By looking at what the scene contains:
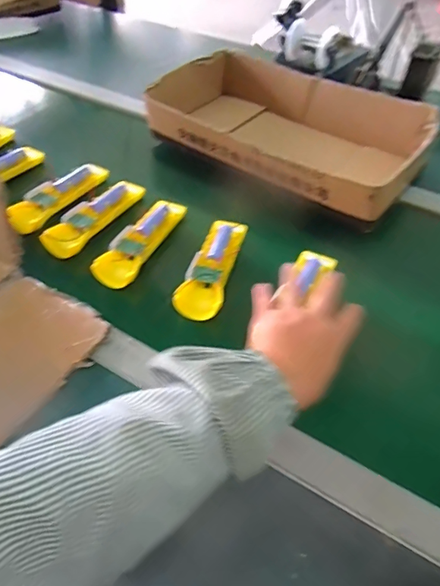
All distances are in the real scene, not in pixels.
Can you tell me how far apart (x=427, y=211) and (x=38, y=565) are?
0.617 metres

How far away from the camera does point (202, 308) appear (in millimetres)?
508

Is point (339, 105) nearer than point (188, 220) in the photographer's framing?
Yes

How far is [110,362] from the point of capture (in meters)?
0.479

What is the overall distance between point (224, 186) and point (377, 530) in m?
0.647

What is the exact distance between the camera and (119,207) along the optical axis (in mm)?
638

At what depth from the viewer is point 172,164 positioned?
0.835m

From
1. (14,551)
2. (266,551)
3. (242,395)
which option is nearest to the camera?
(14,551)

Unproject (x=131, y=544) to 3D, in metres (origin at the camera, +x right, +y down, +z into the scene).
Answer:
(-0.059, 0.167, 0.302)

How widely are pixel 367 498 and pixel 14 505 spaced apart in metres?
0.273

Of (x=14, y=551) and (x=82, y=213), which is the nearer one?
(x=14, y=551)

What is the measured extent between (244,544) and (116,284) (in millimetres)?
310

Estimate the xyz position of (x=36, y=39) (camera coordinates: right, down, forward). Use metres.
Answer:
(-0.444, -0.613, 1.101)

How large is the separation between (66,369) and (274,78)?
61.2 centimetres

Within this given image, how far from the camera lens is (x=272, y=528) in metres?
0.366

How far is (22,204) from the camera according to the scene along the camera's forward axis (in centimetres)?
62.8

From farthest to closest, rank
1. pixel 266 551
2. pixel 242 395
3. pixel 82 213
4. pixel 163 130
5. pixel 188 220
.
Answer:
pixel 188 220 → pixel 163 130 → pixel 82 213 → pixel 266 551 → pixel 242 395

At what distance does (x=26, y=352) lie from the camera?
1.574ft

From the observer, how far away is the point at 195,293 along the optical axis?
536 millimetres

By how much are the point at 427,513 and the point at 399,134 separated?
0.567 m

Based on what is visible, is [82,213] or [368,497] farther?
[82,213]

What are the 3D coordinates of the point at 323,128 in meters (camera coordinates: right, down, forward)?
(0.180, -0.288, 0.795)

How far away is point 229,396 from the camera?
1.043 feet
